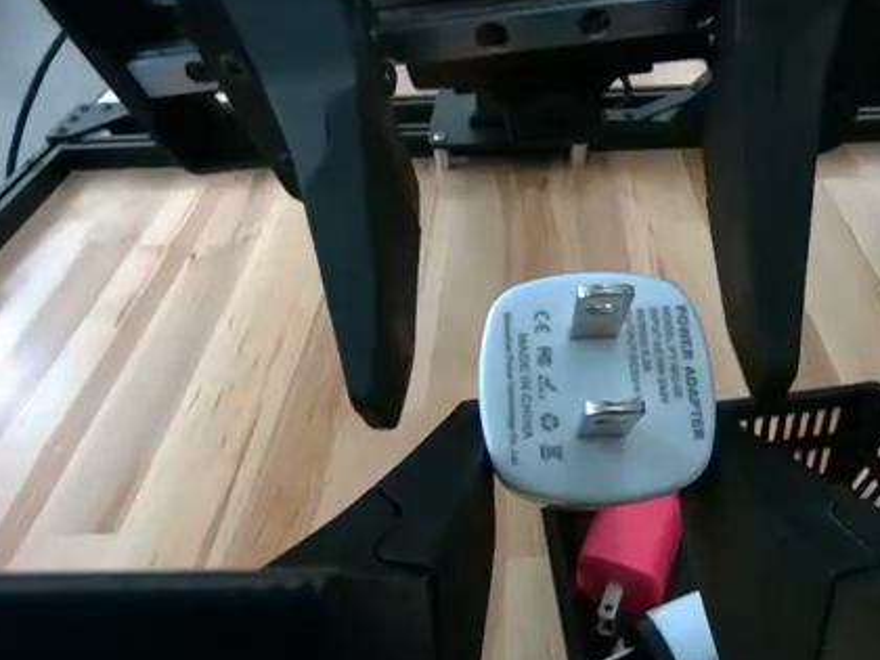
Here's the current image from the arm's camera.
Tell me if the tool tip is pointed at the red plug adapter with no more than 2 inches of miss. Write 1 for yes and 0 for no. 0
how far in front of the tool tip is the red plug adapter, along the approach 4.7 inches
